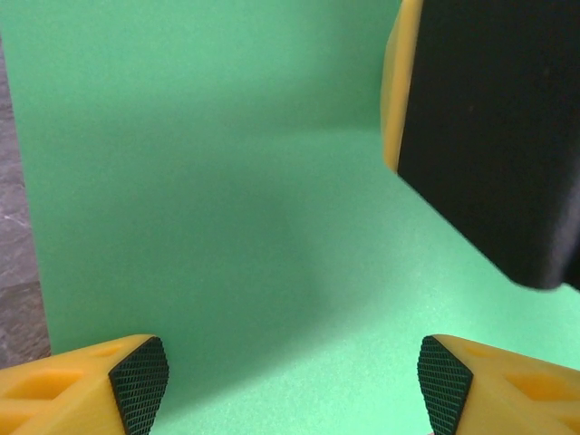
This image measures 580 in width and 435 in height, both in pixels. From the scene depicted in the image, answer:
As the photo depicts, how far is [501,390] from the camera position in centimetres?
6.2

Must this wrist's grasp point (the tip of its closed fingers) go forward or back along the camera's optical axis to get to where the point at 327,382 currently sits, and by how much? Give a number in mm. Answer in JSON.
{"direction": "forward", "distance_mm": 22}

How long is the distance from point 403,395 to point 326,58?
0.392 feet

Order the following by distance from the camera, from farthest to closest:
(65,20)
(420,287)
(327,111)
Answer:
(420,287)
(327,111)
(65,20)

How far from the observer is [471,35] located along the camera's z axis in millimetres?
58

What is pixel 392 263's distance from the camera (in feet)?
0.405

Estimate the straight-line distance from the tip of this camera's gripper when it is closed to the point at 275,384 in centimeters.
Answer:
2.2

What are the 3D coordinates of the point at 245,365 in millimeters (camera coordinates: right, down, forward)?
(-12, 43, 104)

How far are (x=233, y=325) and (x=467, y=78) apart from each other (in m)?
0.082

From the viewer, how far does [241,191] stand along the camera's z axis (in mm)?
100

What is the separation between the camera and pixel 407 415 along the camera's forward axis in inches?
5.14

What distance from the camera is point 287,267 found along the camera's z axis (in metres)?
0.107

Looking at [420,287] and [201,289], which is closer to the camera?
[201,289]

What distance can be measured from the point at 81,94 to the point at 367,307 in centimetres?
10.3

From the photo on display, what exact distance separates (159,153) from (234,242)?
0.031 metres

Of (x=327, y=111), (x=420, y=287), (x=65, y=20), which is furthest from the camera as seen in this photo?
(x=420, y=287)

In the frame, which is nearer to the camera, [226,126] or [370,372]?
[226,126]

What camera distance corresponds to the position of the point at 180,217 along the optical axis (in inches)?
3.71

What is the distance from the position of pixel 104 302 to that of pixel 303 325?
5.7cm

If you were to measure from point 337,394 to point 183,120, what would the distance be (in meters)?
0.098

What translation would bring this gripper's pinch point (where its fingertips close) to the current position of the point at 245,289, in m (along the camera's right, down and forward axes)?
(-0.013, -0.014, 0.009)

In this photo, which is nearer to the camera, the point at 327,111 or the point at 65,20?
the point at 65,20

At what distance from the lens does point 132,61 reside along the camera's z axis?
3.44 inches

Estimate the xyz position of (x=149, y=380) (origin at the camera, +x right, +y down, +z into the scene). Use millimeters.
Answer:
(-33, 39, 86)

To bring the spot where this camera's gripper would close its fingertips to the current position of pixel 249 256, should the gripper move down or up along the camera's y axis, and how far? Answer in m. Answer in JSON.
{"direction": "up", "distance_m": 0.024}

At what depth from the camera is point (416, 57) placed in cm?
6.7

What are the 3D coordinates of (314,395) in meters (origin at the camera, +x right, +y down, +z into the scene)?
(0.009, 0.057, 0.114)
